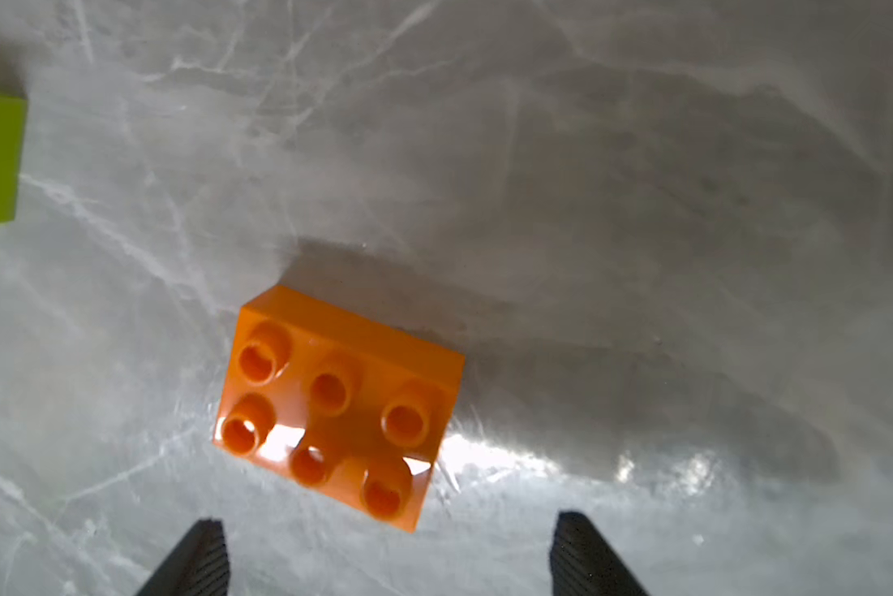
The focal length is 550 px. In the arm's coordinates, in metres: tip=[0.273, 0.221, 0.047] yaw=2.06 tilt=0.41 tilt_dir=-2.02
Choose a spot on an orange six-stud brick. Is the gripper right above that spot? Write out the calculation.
Orange six-stud brick: pixel (341, 404)
Where the gripper would land: (396, 498)
Offset right in the image ≈ -0.011 m
Offset up in the image ≈ 0.017 m
Image right, in the arm's axes = (cos(yaw), sin(yaw)) = (cos(2.06), sin(2.06)) = (-0.470, 0.883)
Image up, in the arm's axes = (-sin(yaw), cos(yaw)) = (-0.883, -0.470)
Move = offset right × image right + offset up × image up = -0.011 × (-0.470, 0.883) + 0.017 × (-0.883, -0.470) = (-0.010, -0.018) m
Target = tip + move = (0.273, 0.221) + (-0.010, -0.018) = (0.263, 0.203) m
Length of the move = √((-0.010)² + (-0.018)²) = 0.021 m
Lined up (within 0.02 m)? 0.021 ≥ 0.02, so no
